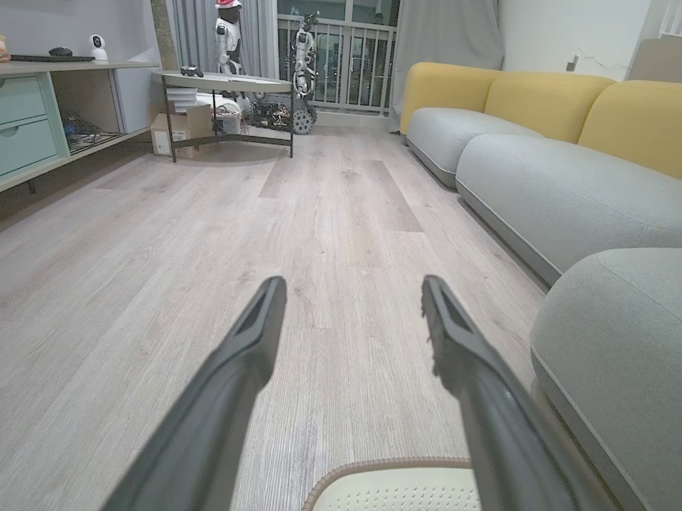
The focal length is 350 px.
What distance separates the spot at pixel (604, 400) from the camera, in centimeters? 48.8 centimeters
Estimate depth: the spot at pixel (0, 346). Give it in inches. 30.1 inches
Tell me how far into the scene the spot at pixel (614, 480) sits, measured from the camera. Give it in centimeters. 46.9 centimeters
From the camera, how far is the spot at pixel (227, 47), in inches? 116.9 inches
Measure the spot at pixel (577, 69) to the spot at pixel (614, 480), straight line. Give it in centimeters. 250.0 centimeters
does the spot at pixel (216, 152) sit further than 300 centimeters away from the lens nope
